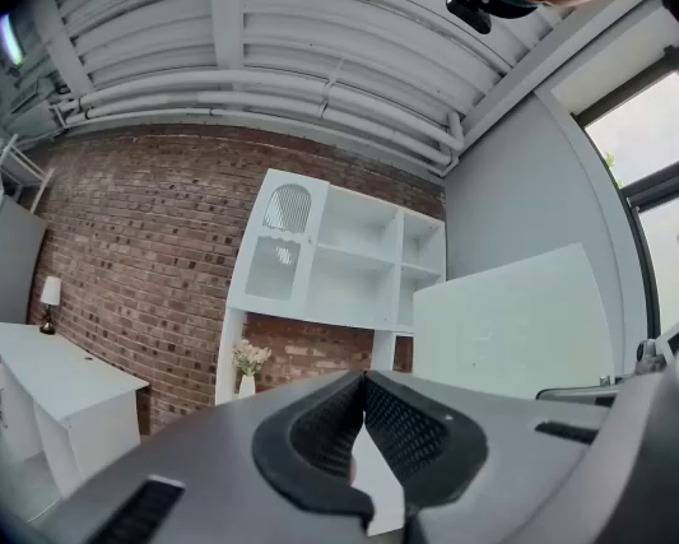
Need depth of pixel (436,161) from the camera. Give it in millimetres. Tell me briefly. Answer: From where the picture was taken, pixel (436,161) is about 1296 millimetres away.
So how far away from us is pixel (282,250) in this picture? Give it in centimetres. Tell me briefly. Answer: Pixel (282,250) is at a depth of 79.3 centimetres.
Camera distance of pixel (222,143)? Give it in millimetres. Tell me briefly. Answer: The estimated depth of pixel (222,143) from the camera is 1222 millimetres.
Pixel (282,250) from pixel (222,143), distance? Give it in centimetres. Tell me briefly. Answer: Pixel (282,250) and pixel (222,143) are 118.6 centimetres apart.
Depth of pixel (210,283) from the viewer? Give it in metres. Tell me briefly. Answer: Pixel (210,283) lies at roughly 0.998 metres from the camera.
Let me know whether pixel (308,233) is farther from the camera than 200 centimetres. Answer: No
